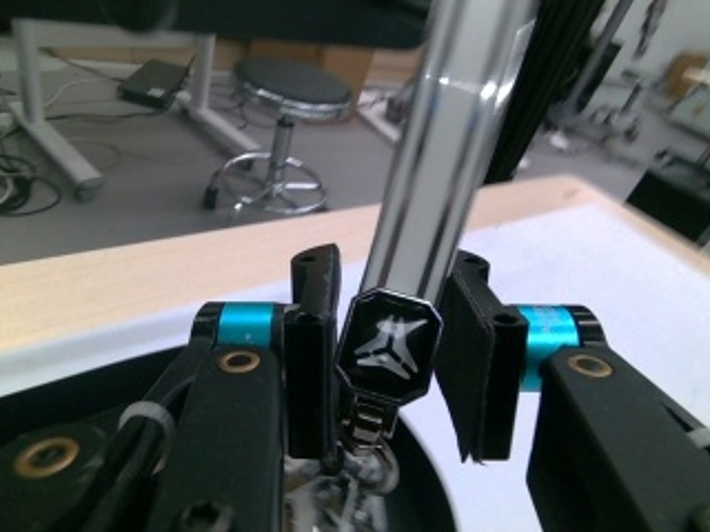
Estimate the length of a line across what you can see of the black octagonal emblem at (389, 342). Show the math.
Real span ≈ 2.0 cm
Endpoints: (375, 400), (401, 295)
Span in pixels = sqrt((401 - 375)^2 + (400 - 295)^2) = 108 px
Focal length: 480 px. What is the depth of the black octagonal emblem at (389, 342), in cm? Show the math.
Depth = focal length * real span / span in pixels = 480 * 2.0 / 108 = 8.9 cm
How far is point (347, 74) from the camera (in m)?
2.10
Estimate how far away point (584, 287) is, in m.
0.41
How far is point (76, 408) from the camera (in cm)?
19.6
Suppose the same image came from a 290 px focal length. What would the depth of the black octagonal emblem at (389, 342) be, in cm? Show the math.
Depth = focal length * real span / span in pixels = 290 * 2.0 / 108 = 5.4 cm
